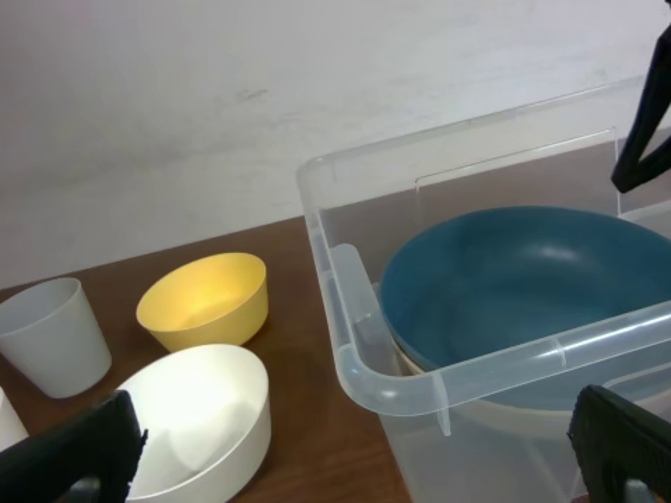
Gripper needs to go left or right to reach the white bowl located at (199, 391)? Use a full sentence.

For alignment with the white bowl located at (199, 391), the direction of travel is left.

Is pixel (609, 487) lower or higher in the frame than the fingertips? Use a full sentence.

Pixel (609, 487) is lower in the frame.

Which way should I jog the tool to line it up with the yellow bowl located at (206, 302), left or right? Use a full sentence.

Aligning the TCP with the yellow bowl located at (206, 302) requires a shift to the left.

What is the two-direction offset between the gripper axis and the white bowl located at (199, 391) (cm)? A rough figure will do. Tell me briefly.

Move 12 cm to the left and 17 cm down.

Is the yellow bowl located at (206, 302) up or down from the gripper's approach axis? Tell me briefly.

It's down.

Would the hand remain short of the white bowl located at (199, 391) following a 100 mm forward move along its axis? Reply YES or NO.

YES

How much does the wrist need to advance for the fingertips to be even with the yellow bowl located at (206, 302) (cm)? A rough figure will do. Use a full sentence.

For the fingertips to be even with the yellow bowl located at (206, 302), the arm must advance 31 cm.

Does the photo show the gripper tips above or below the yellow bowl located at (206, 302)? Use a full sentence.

In the photo, the gripper tips are below the yellow bowl located at (206, 302).

